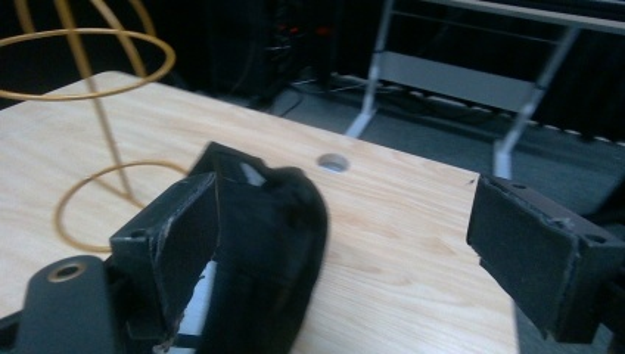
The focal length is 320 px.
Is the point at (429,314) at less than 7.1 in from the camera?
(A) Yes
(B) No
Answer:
(B)
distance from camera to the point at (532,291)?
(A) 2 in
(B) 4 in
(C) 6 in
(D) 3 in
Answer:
(D)
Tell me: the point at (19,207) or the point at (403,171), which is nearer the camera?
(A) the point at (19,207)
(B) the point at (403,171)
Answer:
(A)
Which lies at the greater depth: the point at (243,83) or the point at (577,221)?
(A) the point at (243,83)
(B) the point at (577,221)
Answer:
(A)
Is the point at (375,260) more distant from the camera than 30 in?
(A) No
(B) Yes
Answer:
(A)
